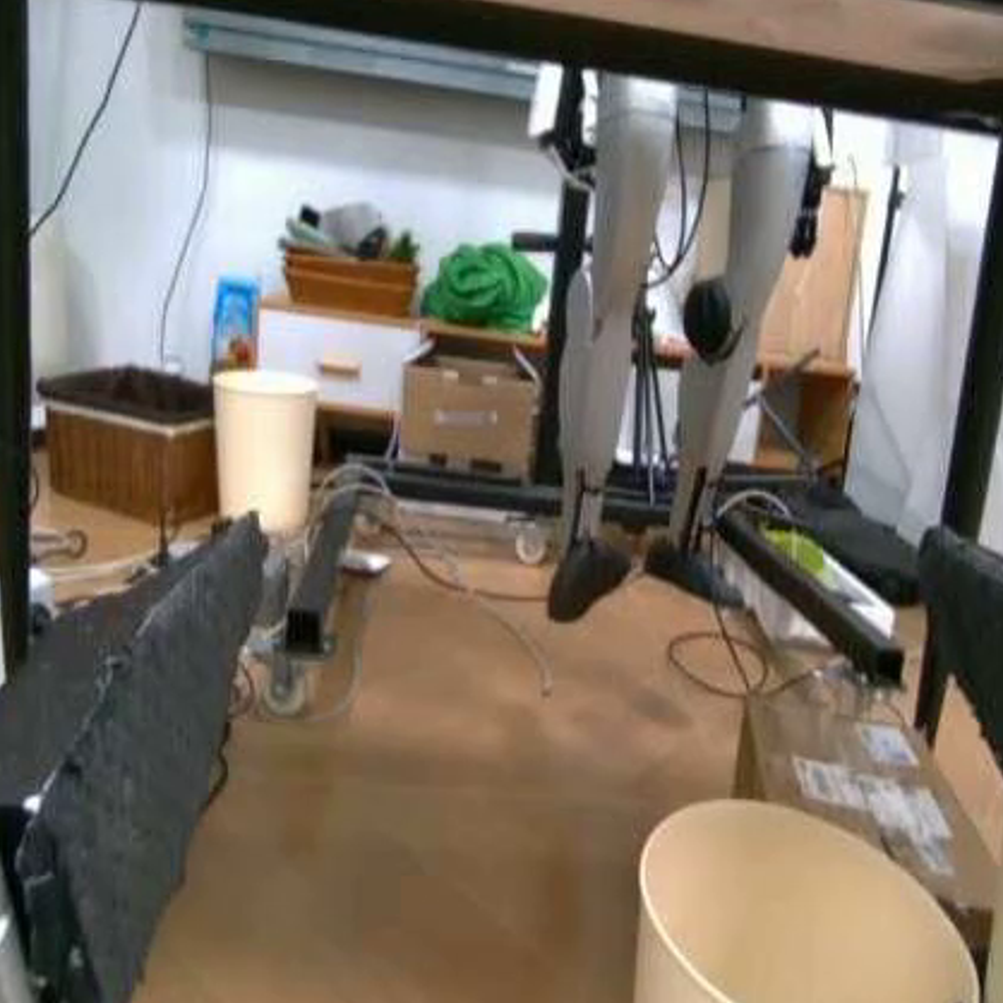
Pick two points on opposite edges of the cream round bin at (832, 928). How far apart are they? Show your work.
Actual size ≈ 22.9 cm
Endpoints: (639, 925), (958, 931)
Size in the image = √((958 − 639)² + (931 − 925)²) = 319 px
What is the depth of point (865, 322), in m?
2.44
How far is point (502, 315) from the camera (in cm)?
230.2
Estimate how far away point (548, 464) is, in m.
2.09
